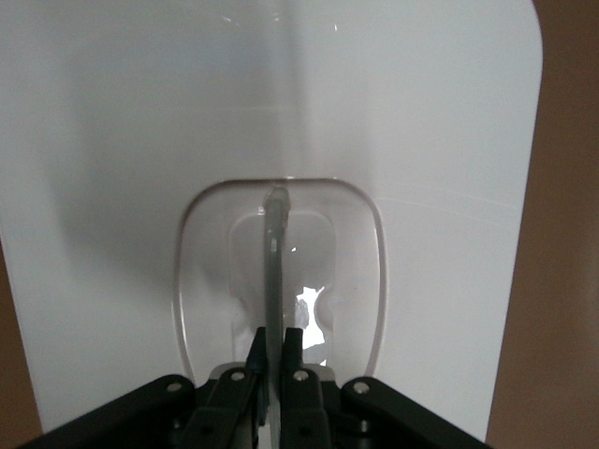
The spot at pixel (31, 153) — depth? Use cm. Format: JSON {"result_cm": 20.3}
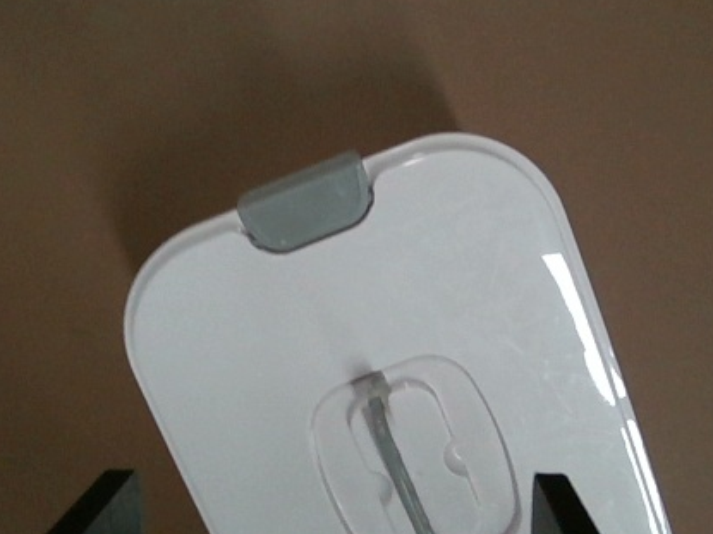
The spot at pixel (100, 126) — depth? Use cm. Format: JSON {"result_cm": 46.4}
